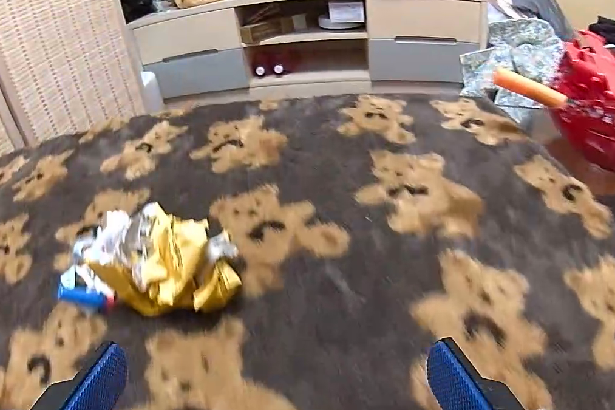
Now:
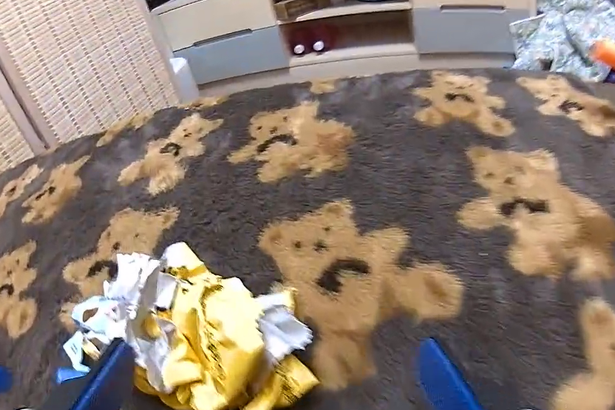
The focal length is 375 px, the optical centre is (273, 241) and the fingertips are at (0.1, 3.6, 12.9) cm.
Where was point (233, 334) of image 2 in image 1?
[190, 236]
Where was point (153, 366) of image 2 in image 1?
[135, 273]
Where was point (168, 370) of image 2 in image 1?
[145, 271]
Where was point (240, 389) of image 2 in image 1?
[190, 279]
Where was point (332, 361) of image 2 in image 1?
[254, 280]
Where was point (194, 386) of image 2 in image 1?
[161, 283]
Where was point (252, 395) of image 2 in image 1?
[198, 285]
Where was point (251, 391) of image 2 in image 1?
[197, 281]
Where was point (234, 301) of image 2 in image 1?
[192, 224]
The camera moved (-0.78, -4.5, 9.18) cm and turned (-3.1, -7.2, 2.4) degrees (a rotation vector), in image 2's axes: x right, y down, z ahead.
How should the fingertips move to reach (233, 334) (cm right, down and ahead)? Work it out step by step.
Match in image 1: (190, 236)
Lens distortion: small
Corrected for the turn = (190, 236) rotated by (3.1, 7.2, -2.4) degrees = (238, 218)
Parallax in y = 218 − 334 = -116 px
Pixels from centre = 218 − 241 = -23 px
Depth = (focal length × move down − pixels from centre × move ahead) / parallax = (375 × (-4.5) − (-23) × 9.18) / (-116) = (-1687.5 − (-211.14)) / (-116) = -1476.36 / (-116) = 12.7 cm
Right of the camera = (x − centre x) × depth / focal length = (233 − 273) × 12.7 / 375 = -1.4 cm
Down from the camera = (y − centre y) × depth / focal length = (334 − 241) × 12.7 / 375 = 3.1 cm
Offset = (right, down, depth) − fingertips = (-1.4, 3.1, 12.7) − (0.1, 3.6, 12.9) = (-1.5, -0.5, -0.2) cm
Between the fingers? yes
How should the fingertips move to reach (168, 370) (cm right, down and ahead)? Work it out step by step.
Match in image 1: (145, 271)
Lens distortion: small
Corrected for the turn = (145, 271) rotated by (3.1, 7.2, -2.4) degrees = (197, 254)
Parallax in y = 254 − 370 = -116 px
Pixels from centre = 254 − 241 = 13 px
Depth = (focal length × move down − pixels from centre × move ahead) / parallax = (375 × (-4.5) − 13 × 9.18) / (-116) = (-1687.5 − 119.34) / (-116) = -1806.84 / (-116) = 15.6 cm
Right of the camera ≈ -4.7 cm
Down from the camera ≈ 5.8 cm
Offset = (right, down, depth) − fingertips = (-4.7, 5.8, 15.6) − (0.1, 3.6, 12.9) = (-4.8, 2.2, 2.7) cm
Between the fingers? no
